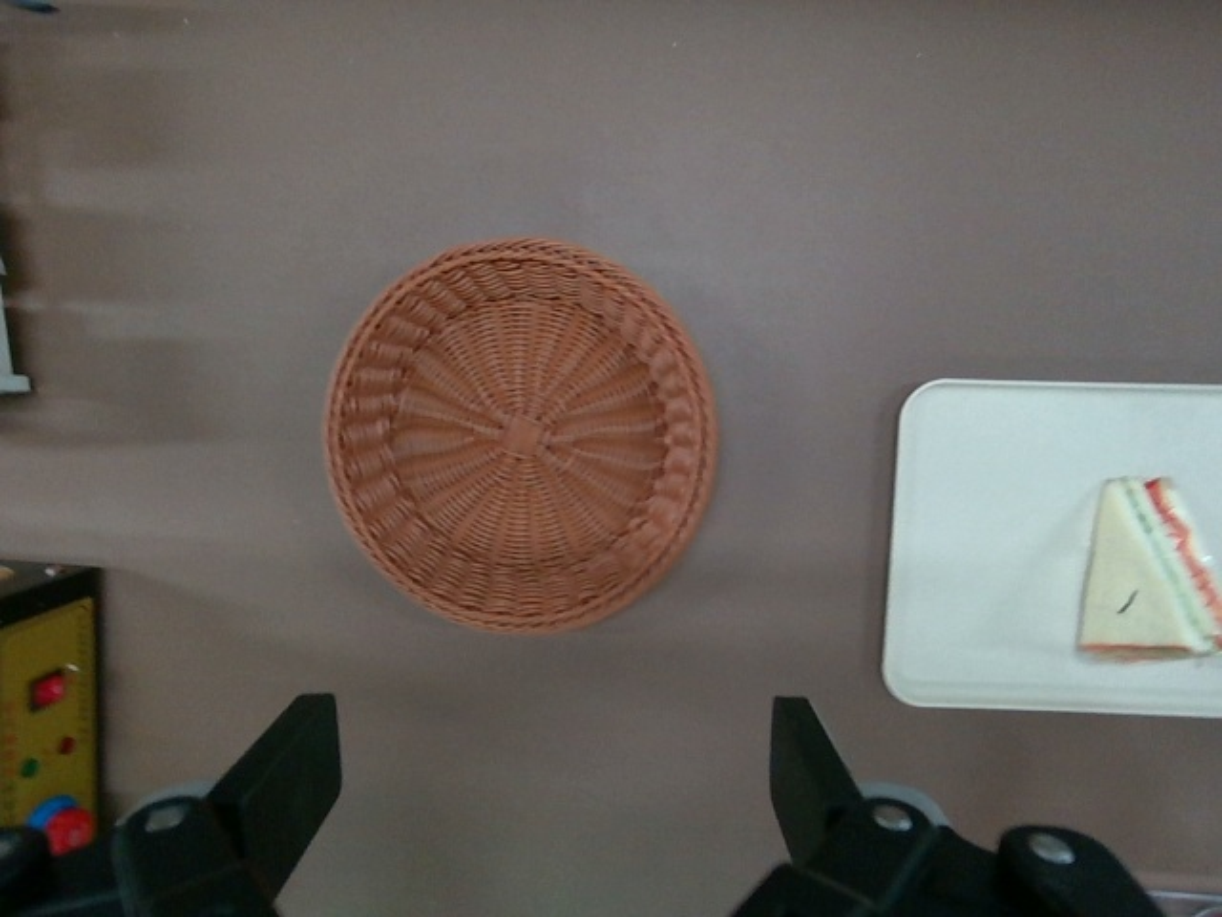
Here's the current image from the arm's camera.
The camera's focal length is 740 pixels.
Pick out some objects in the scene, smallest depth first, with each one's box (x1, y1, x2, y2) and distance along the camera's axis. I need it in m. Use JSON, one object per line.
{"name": "yellow control box", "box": [0, 560, 101, 854], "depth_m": 0.583}
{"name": "white tray", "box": [882, 380, 1222, 716], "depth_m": 0.586}
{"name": "brown wicker basket", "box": [325, 239, 716, 632], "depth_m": 0.588}

